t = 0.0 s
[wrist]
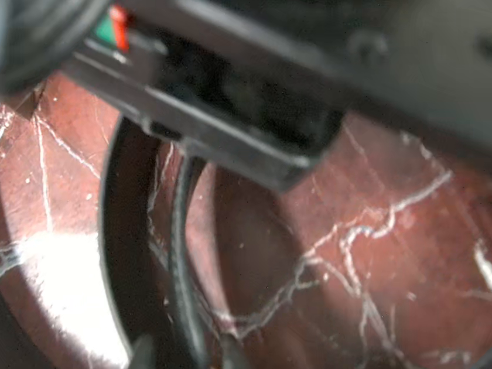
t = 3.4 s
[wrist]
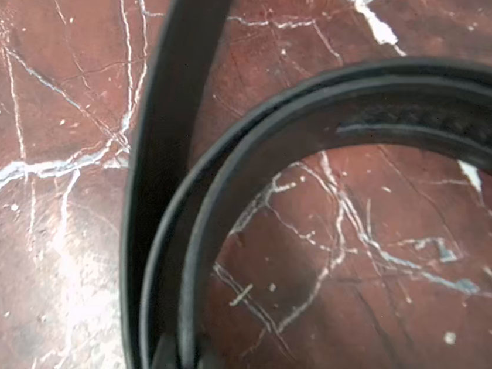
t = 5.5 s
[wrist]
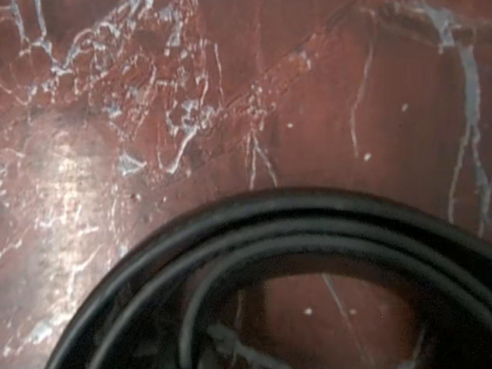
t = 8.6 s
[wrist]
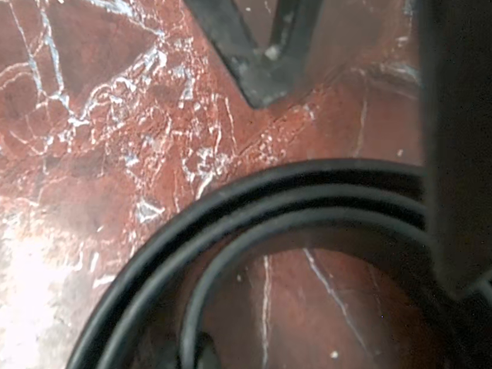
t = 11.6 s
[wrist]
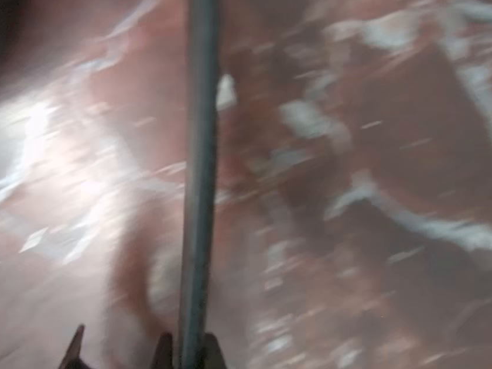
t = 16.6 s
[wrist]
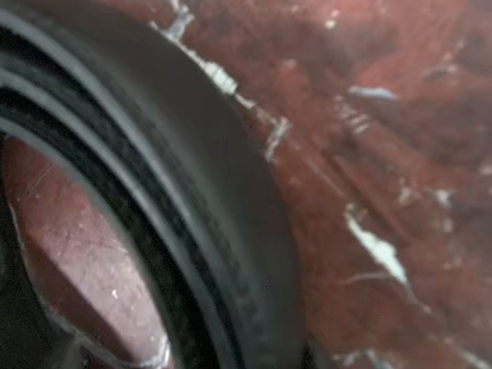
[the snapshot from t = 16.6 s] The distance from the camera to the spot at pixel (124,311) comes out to 12 cm.
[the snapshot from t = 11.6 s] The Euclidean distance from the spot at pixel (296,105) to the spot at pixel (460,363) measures 10 cm.
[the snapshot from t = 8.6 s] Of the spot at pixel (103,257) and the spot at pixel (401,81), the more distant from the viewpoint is the spot at pixel (401,81).
